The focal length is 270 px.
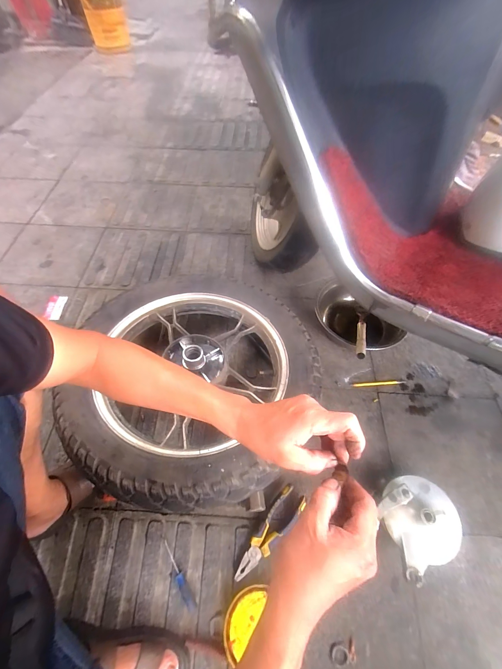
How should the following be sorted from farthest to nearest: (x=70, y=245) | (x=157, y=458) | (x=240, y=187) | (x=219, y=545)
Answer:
(x=240, y=187) > (x=70, y=245) > (x=219, y=545) > (x=157, y=458)

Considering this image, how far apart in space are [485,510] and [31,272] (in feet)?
4.534

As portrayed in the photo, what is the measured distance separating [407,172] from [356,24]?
22.5cm

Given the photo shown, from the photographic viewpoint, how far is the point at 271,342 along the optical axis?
67.3cm

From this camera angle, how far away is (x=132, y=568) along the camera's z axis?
1.630ft

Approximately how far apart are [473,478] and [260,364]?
21.20 inches

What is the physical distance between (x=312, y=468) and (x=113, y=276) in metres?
0.855

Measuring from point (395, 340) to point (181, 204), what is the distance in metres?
0.939

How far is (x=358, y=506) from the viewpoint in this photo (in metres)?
0.262

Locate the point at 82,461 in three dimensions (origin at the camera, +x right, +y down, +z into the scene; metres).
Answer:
(-0.293, 0.222, 0.450)

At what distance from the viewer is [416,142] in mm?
500

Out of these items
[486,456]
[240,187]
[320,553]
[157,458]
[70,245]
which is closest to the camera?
[320,553]

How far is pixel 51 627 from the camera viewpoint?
10.07 inches

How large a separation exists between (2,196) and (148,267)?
78.8cm

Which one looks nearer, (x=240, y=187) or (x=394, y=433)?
(x=394, y=433)

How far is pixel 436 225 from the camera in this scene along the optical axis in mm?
563

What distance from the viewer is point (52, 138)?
132.2 cm

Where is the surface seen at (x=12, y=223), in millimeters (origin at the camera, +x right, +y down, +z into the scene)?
(-893, -408, 1031)

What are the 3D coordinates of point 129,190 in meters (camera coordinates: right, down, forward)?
(-0.505, -0.584, 1.160)

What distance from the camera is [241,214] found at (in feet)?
3.543

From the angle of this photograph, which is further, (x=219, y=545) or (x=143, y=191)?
(x=143, y=191)

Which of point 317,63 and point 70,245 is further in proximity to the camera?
point 70,245

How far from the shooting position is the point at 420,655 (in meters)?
0.465
